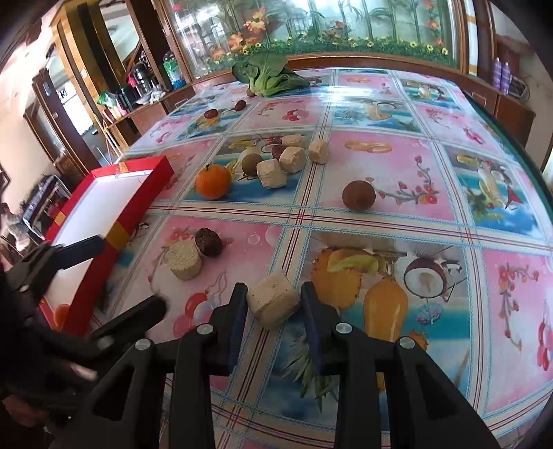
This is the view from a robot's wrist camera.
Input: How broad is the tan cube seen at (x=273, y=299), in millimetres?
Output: 25 millimetres.
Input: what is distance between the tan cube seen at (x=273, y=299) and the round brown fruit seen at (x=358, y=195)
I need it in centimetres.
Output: 9.6 centimetres.
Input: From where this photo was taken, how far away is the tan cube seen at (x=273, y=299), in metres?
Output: 0.104 metres.
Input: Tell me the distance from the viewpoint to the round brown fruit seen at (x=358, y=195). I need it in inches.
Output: 5.7 inches.
